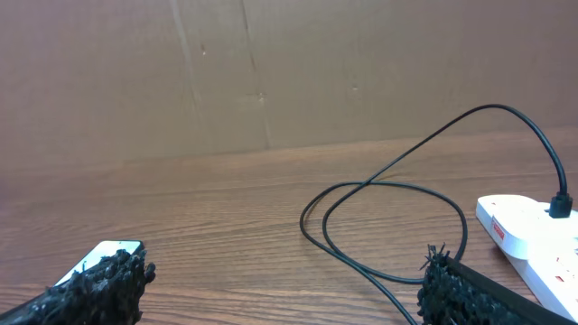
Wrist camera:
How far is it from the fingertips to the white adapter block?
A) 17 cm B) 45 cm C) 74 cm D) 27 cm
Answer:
D)
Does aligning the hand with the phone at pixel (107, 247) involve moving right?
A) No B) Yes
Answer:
A)
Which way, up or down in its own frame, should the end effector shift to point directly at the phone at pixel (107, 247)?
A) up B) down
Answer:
B)
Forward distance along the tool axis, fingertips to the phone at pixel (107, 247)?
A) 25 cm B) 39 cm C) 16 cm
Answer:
A)
